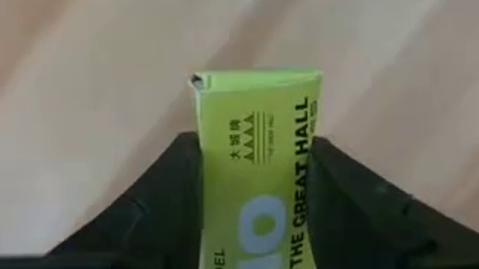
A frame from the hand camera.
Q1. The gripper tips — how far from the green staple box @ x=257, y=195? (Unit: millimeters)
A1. 12

